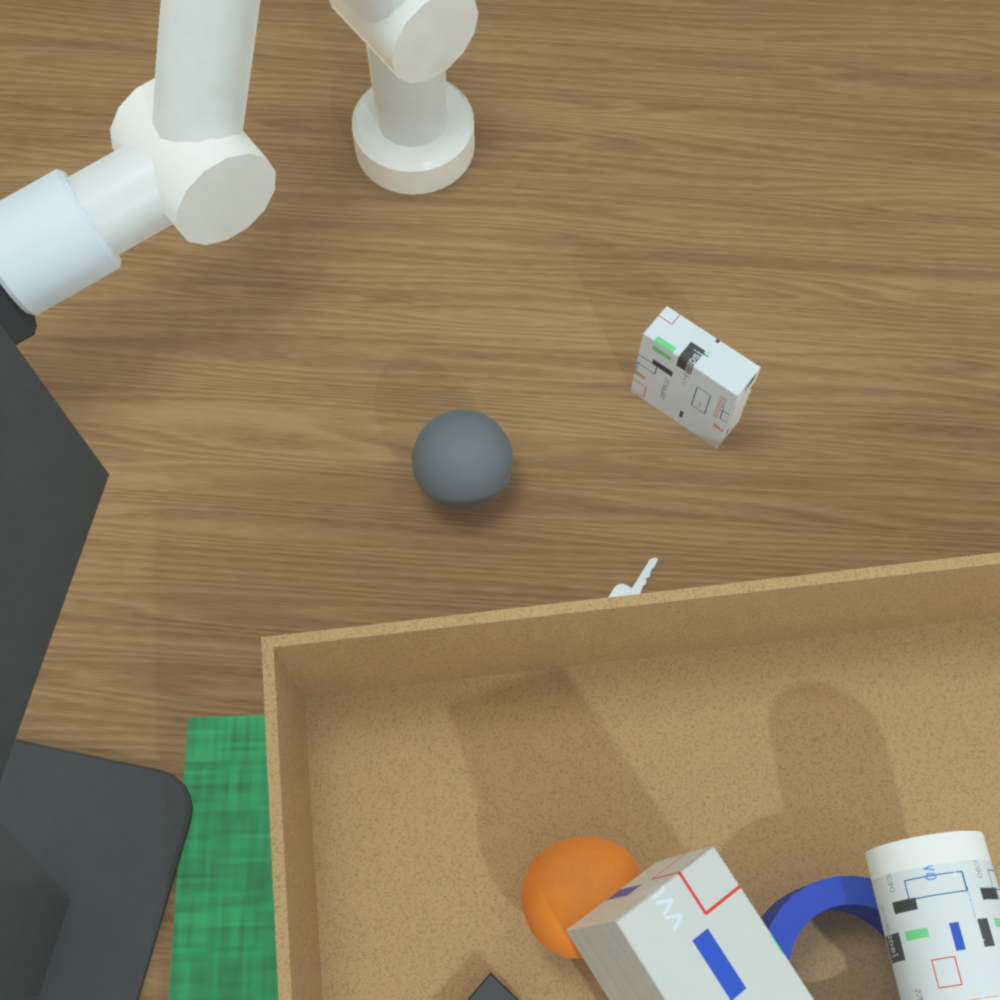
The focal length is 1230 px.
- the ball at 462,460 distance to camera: 0.78m
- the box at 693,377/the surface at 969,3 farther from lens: The surface at 969,3
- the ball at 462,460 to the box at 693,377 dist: 0.16m
